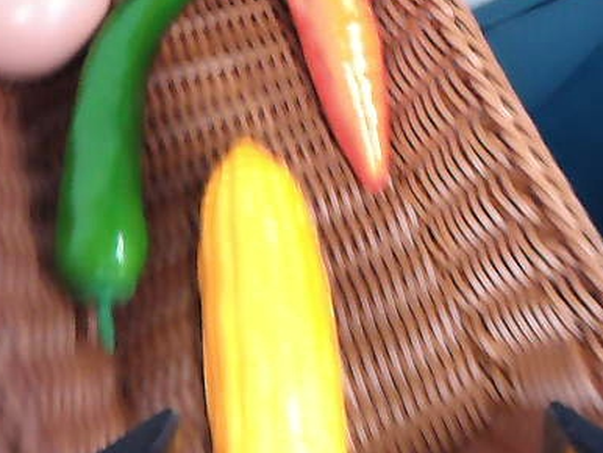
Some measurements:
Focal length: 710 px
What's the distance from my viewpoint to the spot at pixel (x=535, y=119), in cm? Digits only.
31.2
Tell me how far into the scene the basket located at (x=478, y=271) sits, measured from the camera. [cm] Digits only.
26.8
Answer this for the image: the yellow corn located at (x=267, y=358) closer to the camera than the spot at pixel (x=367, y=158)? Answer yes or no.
Yes
